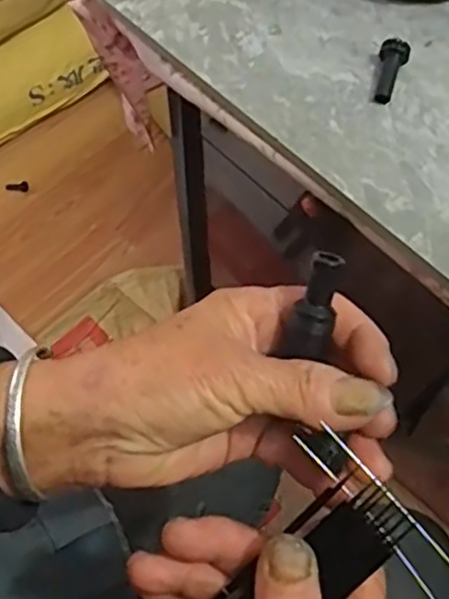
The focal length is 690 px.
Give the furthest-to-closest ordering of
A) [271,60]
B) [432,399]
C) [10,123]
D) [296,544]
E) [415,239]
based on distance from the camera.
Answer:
[10,123], [432,399], [271,60], [415,239], [296,544]

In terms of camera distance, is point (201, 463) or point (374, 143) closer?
point (201, 463)

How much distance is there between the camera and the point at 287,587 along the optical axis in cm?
25.7

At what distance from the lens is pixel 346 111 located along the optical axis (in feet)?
1.313

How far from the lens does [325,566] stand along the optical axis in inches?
10.43

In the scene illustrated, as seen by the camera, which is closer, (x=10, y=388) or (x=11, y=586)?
(x=10, y=388)

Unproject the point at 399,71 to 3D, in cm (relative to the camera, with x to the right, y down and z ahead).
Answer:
(10.6, -13.8, 40.8)

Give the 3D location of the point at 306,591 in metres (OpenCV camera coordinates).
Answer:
(0.030, 0.107, 0.259)

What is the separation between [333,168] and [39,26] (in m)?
0.998

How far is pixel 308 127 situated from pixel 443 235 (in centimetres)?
9.9

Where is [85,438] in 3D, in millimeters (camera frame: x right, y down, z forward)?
(-51, 51, 259)

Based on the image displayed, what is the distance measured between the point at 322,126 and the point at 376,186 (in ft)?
0.163

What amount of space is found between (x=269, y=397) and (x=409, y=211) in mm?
166

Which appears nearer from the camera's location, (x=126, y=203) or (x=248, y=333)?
(x=248, y=333)

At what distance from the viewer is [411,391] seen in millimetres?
1070

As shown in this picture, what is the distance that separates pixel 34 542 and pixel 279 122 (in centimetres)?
30.7

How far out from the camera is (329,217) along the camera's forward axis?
1.012m

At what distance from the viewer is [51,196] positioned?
128.2 centimetres

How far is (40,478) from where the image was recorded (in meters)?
0.270

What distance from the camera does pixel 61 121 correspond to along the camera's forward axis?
53.10 inches

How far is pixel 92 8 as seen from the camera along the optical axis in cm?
47.8

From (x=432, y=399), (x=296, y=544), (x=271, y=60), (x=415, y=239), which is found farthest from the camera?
(x=432, y=399)

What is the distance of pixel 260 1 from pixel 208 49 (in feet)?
0.174
